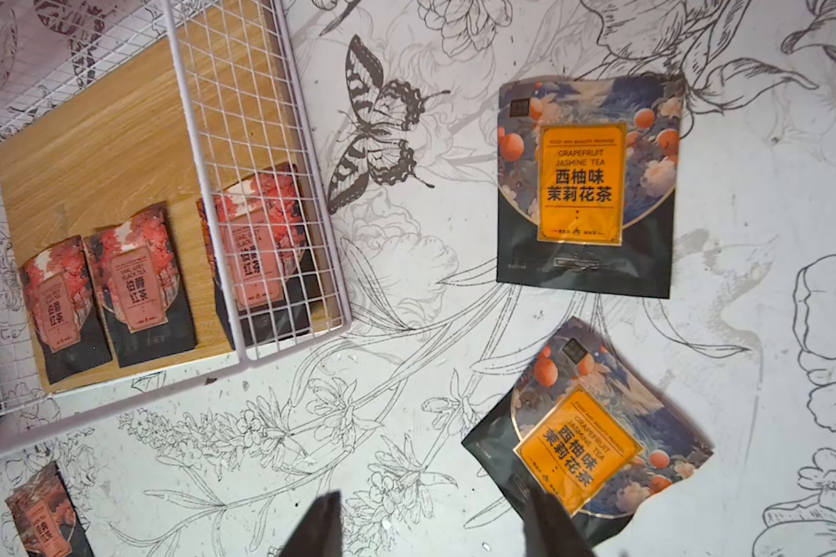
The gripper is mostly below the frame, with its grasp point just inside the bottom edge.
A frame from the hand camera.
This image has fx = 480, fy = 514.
- the reddish tea bag at (57,288) horizontal side vs hand: left
- the reddish-pink label at (138,300) offset from gripper (L/R): left: 20 cm
- the reddish-pink label at (138,300) forward distance from tips along the tool axis: 21 cm
- TCP to the reddish tea bag at (57,288) along tool axis: 24 cm
